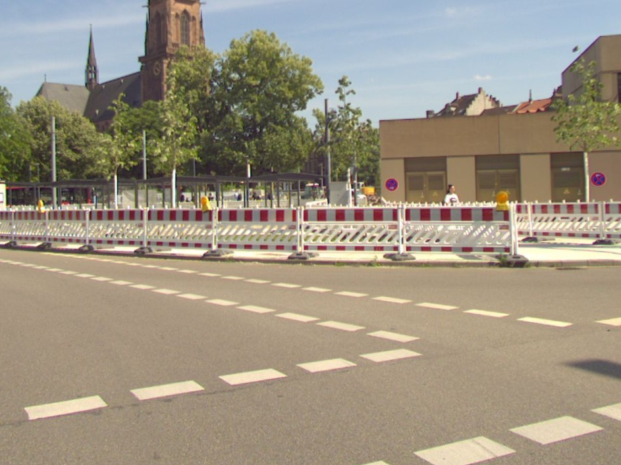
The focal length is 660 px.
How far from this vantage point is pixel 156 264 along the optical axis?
1341 cm

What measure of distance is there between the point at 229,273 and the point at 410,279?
3.16 meters

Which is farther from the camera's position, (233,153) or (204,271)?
(233,153)

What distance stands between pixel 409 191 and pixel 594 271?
18109mm

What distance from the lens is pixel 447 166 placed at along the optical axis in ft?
96.9

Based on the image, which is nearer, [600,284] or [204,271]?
[600,284]

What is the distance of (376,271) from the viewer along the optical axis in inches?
472

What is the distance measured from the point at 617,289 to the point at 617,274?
193 cm

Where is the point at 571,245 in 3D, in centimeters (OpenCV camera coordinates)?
(633, 26, 1687)

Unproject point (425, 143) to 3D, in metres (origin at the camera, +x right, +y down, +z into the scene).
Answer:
(5.03, -3.86, 29.35)

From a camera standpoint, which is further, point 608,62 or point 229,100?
point 229,100

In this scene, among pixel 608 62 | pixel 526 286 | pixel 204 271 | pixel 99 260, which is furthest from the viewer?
pixel 608 62

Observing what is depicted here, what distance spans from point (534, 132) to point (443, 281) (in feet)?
65.8

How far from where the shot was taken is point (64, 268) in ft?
41.7

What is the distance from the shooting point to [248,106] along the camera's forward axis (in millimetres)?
73690

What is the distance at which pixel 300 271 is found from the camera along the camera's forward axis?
40.1 ft

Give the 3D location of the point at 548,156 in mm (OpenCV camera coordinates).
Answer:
(9896, -3138, 28467)

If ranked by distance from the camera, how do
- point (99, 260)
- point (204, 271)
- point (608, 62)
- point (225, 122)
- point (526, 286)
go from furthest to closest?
point (225, 122) → point (608, 62) → point (99, 260) → point (204, 271) → point (526, 286)

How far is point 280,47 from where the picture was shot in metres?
74.6

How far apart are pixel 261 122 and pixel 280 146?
372cm

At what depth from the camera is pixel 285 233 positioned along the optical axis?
27886 mm

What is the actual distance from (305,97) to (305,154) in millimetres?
6581

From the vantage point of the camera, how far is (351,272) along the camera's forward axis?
39.4ft
